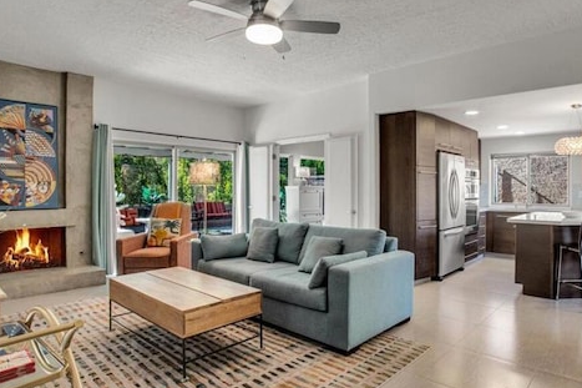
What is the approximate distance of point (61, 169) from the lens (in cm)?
539

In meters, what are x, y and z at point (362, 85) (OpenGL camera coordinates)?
(1.07, 1.62, -5.51)

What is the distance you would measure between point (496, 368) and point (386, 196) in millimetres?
2776

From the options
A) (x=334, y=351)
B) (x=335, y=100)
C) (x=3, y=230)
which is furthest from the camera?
(x=335, y=100)

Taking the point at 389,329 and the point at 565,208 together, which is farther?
the point at 565,208

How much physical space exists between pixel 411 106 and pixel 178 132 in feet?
12.9

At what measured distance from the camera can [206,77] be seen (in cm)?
542

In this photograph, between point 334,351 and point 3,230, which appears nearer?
point 334,351

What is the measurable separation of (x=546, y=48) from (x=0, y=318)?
5.99 meters

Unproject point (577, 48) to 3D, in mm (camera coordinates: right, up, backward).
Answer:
(2758, 1404, -3358)

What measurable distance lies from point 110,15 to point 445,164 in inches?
169

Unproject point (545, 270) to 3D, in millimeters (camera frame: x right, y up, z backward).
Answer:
(2974, -888, -4143)

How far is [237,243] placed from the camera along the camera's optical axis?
455cm

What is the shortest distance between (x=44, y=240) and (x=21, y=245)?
250 mm

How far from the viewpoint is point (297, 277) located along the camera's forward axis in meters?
3.46

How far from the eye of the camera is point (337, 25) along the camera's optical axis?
2.86 m

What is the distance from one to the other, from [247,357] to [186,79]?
405cm

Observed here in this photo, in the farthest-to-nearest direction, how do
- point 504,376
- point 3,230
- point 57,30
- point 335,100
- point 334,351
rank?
point 335,100, point 3,230, point 57,30, point 334,351, point 504,376

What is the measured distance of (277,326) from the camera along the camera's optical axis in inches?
134

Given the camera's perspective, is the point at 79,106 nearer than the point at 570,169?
Yes

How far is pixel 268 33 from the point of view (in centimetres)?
298

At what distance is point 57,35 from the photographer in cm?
401

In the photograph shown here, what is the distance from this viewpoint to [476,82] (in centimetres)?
403
